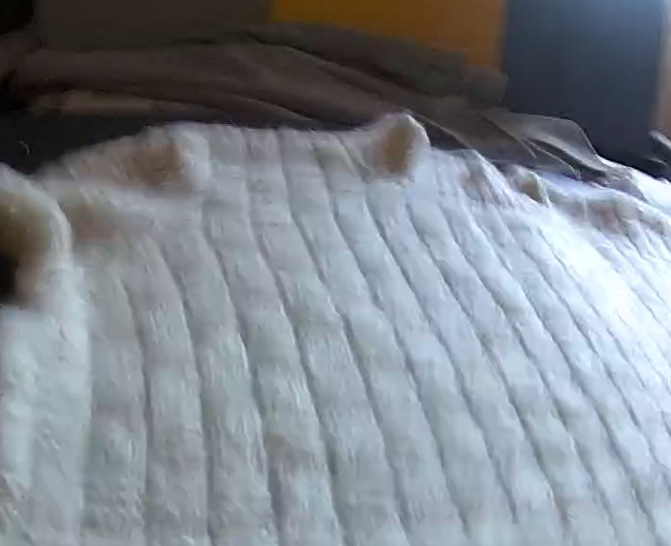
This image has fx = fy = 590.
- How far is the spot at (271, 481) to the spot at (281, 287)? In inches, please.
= 3.9
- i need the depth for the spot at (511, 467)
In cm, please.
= 18.8
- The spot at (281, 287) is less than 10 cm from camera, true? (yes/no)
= no
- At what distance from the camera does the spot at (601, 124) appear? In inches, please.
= 39.9
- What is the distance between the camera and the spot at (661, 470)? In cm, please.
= 20.5
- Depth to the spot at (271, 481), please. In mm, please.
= 164
